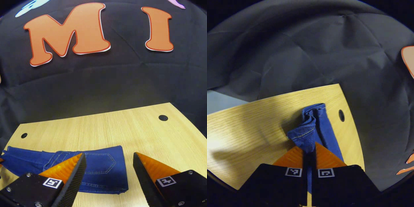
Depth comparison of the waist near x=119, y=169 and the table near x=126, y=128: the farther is the table.
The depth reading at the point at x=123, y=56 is 43 centimetres.
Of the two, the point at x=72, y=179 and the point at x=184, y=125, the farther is the point at x=184, y=125.
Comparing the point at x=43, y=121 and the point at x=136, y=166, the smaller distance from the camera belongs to the point at x=136, y=166.
